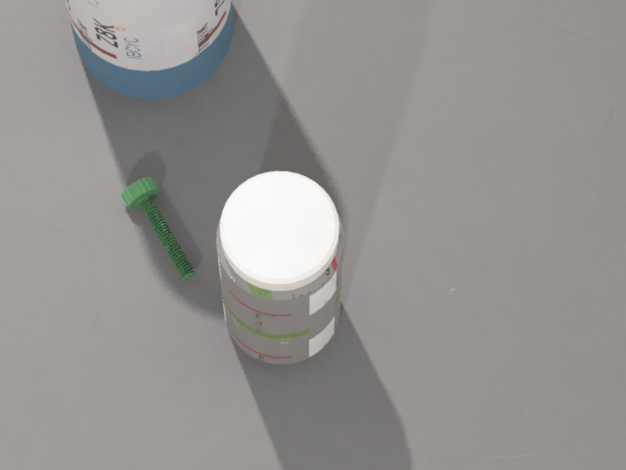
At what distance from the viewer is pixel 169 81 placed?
4.105 ft

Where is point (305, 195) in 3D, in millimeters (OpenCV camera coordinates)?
(-3, -19, 1105)

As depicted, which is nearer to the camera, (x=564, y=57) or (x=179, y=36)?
(x=179, y=36)

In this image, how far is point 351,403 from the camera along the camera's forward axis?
1218 mm

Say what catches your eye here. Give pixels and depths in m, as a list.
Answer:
- jar [281,266]: 1.093 m

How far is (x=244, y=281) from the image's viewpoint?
110.9 cm

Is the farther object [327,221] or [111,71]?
[111,71]

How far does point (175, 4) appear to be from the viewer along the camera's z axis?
1163mm

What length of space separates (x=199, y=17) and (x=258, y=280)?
0.169 metres

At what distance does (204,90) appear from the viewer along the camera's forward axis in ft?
4.175

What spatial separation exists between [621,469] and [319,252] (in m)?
0.222

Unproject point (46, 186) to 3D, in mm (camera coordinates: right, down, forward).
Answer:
(-143, -26, 1255)

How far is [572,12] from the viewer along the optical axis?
128.8 centimetres

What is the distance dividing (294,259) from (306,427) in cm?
14.8

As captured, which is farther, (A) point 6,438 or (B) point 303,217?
(A) point 6,438

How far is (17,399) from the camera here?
121.8 centimetres

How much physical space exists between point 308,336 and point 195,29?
168mm

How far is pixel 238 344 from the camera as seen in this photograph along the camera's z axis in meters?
1.218
